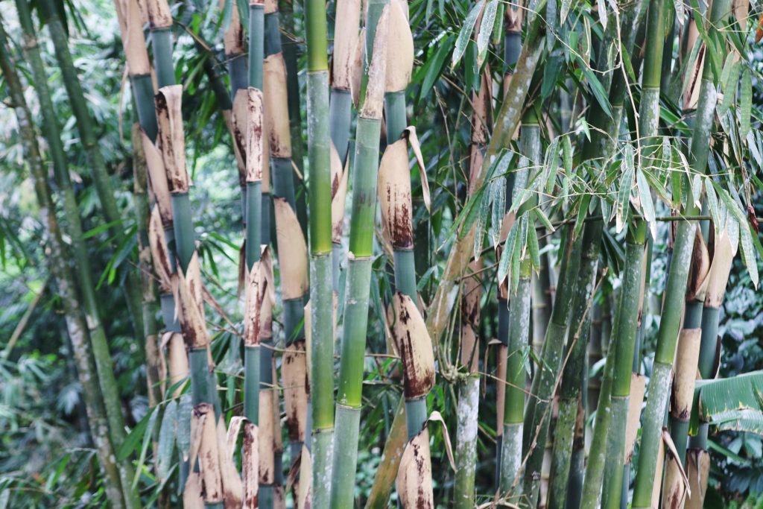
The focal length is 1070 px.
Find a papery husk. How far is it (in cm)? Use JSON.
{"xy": [396, 195], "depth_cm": 228.6}
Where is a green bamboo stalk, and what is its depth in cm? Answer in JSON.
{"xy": [517, 325], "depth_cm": 279.3}
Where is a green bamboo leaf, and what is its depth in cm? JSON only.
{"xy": [624, 188], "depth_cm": 230.8}
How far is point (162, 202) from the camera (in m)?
2.524
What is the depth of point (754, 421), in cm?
278.1
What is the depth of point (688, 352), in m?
2.689
